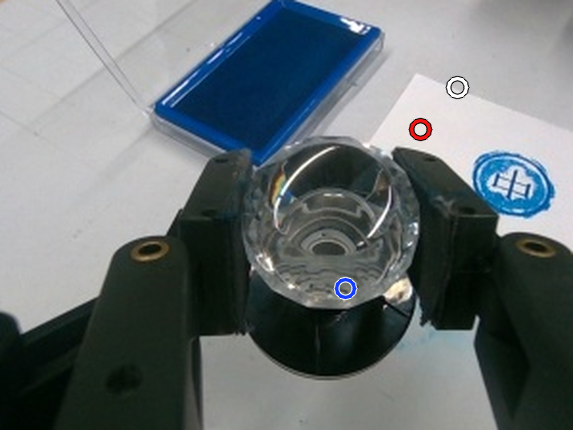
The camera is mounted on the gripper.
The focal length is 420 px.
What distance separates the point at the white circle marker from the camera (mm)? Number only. 259
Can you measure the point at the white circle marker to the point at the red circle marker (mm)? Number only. 45
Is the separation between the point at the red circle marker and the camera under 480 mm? Yes.
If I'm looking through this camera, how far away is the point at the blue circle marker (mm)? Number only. 89
